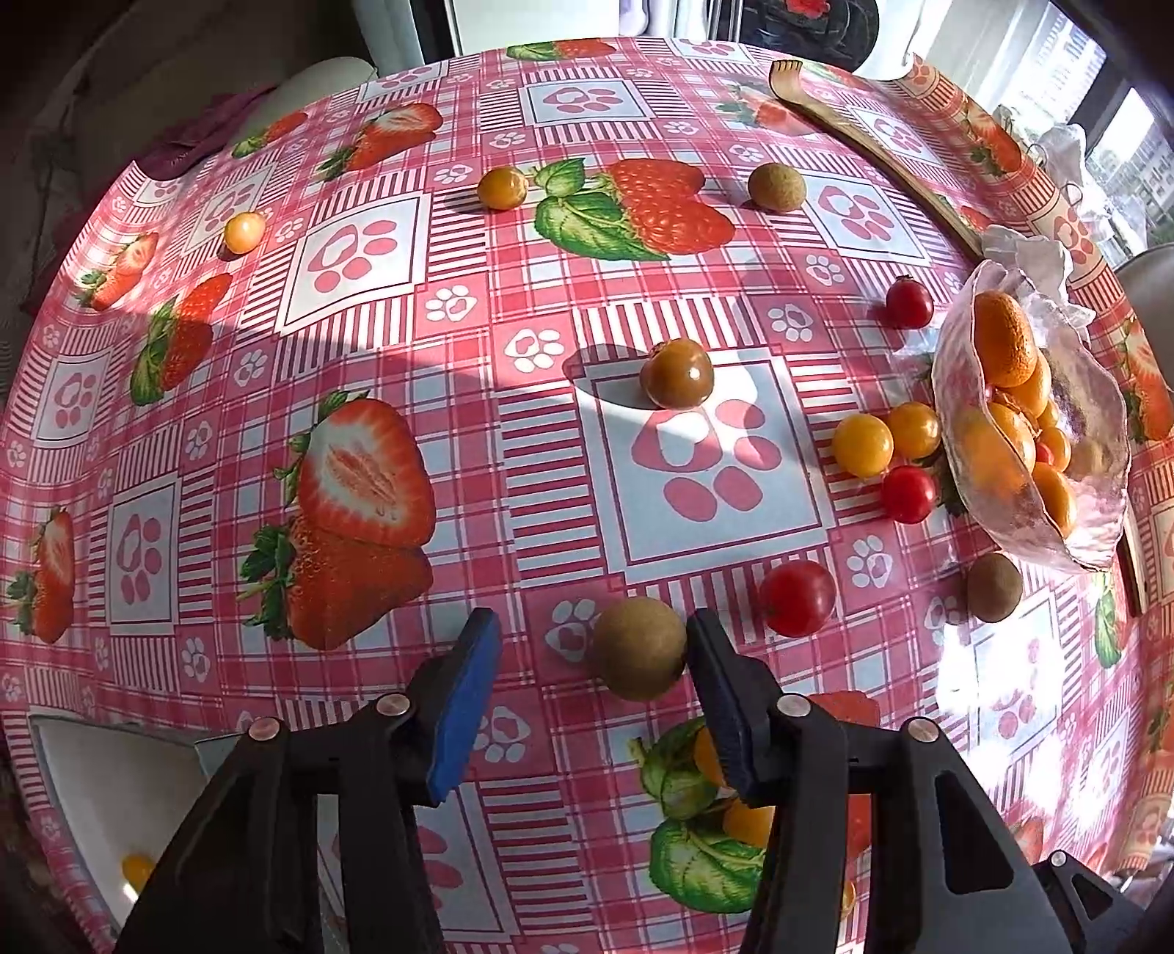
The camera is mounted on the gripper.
estimated width of the brown round fruit near (637,637):
24 millimeters.
true distance the yellow tomato near (862,442) to the brown round fruit near (637,637):
93 millimeters.
